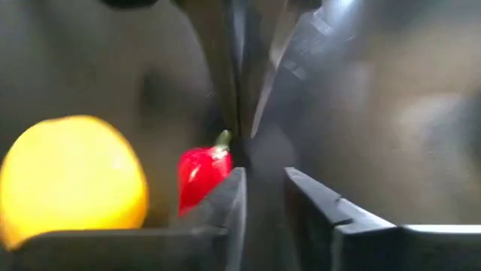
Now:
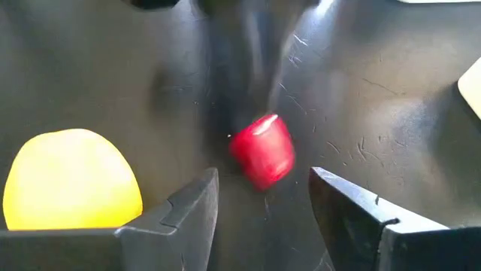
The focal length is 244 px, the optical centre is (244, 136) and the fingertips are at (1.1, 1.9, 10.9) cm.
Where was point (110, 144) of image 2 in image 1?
[114, 134]
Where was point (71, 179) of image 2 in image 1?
[69, 171]
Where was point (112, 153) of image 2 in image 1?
[116, 143]
